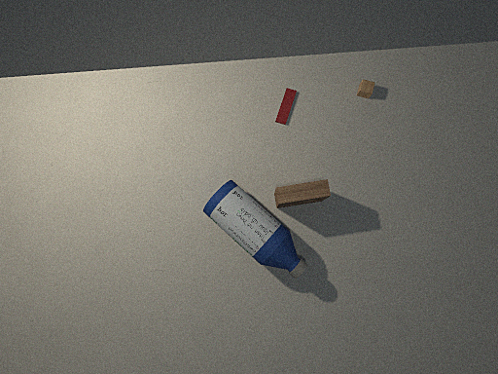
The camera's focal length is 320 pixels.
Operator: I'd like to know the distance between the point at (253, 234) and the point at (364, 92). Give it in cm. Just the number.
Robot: 31.6
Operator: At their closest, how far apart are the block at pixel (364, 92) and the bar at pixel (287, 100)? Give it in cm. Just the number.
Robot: 10.8
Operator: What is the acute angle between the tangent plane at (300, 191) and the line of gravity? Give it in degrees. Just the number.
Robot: 90
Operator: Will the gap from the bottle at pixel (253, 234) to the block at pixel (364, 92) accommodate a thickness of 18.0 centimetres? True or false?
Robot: True
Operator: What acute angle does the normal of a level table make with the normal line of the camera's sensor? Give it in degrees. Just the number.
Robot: 10
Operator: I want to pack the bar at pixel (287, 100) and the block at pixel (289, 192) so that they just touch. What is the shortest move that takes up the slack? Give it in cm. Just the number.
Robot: 12.0
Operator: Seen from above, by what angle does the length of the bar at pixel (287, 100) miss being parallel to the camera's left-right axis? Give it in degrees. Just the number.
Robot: 71
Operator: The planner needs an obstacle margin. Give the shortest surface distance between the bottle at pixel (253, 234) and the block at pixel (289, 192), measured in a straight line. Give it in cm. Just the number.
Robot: 1.7
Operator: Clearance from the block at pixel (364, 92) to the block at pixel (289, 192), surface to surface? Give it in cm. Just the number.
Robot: 18.1
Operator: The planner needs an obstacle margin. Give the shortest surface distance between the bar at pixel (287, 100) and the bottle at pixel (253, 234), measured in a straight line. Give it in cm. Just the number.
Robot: 13.7
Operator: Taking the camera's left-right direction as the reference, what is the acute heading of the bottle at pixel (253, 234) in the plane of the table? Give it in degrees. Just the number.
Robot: 42
